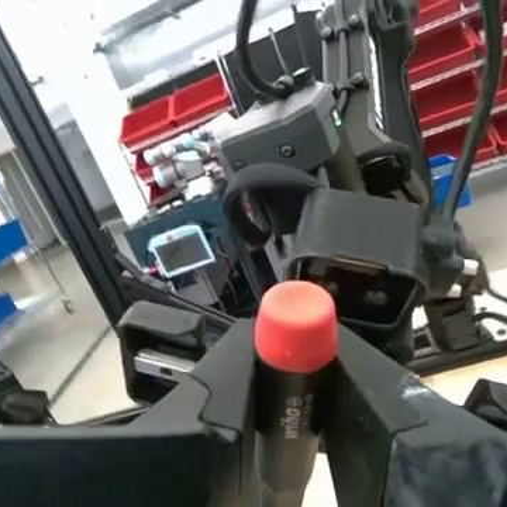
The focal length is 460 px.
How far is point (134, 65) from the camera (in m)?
4.607
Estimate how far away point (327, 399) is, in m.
0.085
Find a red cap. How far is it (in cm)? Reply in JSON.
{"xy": [297, 344], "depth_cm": 7.6}
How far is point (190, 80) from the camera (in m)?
3.967
